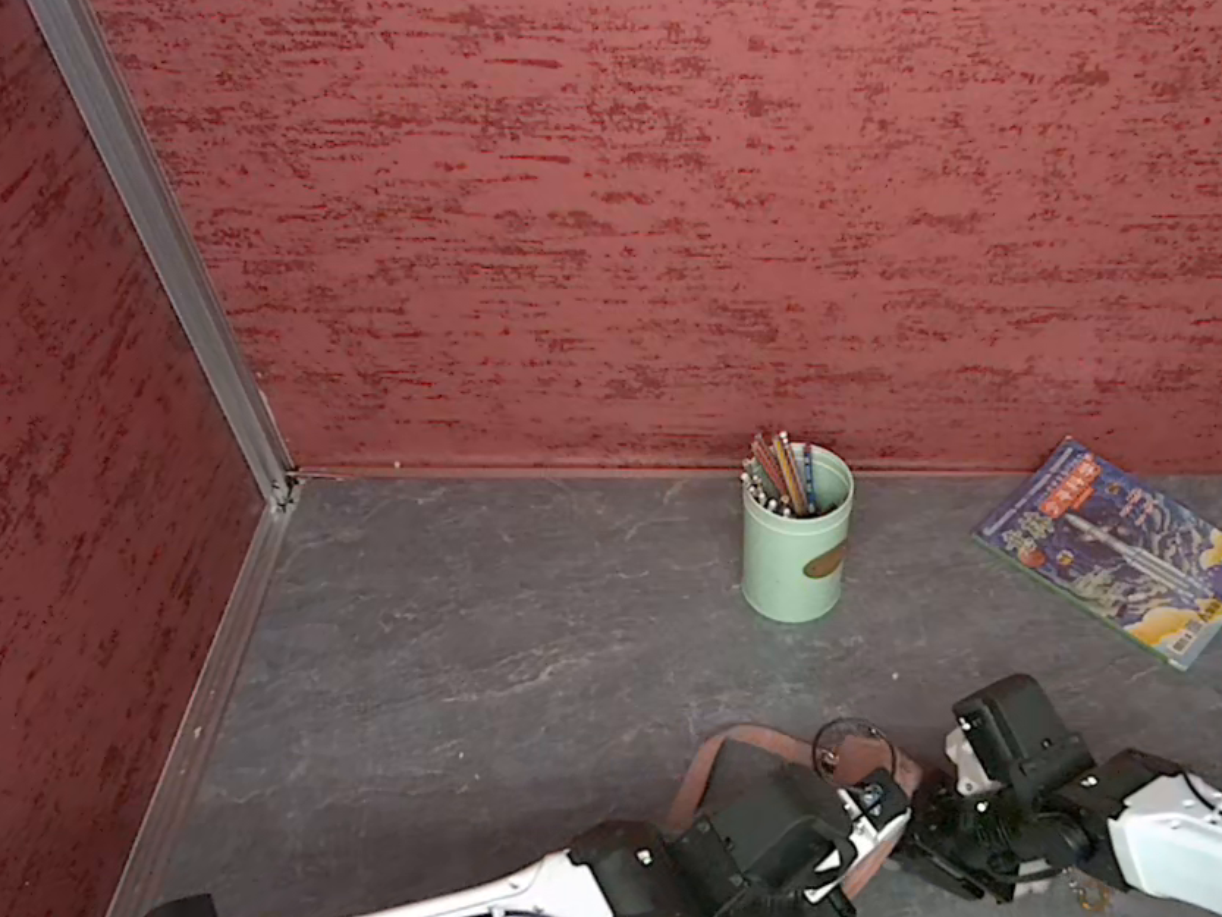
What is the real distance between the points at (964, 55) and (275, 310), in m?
0.717
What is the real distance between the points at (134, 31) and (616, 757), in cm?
74.4
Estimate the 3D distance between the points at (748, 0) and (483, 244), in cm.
34.3
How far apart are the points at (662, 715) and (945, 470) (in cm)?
47.3
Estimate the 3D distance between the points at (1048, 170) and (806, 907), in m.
0.695
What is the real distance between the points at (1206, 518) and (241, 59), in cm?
105.4
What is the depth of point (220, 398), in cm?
114.6
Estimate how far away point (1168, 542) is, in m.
1.162
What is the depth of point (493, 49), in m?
0.886
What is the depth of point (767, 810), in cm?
59.8
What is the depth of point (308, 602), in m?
1.121
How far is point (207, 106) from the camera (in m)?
0.930
